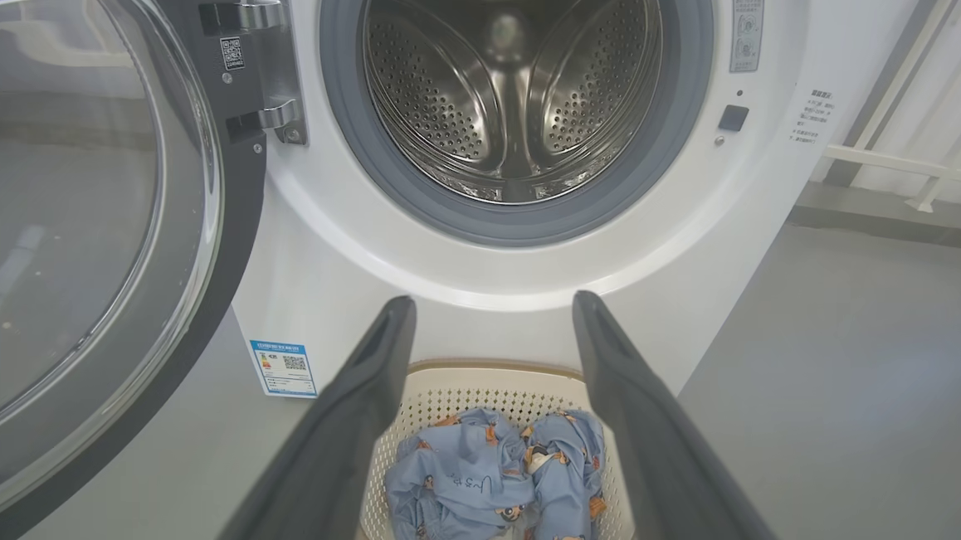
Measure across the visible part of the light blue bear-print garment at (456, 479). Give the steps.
Actual span ≈ 15.3 cm
Endpoints: (386, 493), (523, 466)
Span in pixels = √((523 - 386)² + (493 - 466)²) = 140 px
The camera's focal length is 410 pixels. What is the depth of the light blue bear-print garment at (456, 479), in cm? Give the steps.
Depth = focal length · actual span / span in pixels = 410 · 15.3 / 140 = 44.8 cm
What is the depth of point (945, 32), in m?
1.091
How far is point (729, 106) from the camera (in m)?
0.366
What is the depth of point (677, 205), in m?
0.420
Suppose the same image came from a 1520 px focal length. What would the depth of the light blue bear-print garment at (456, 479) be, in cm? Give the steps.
Depth = focal length · actual span / span in pixels = 1520 · 15.3 / 140 = 166.1 cm
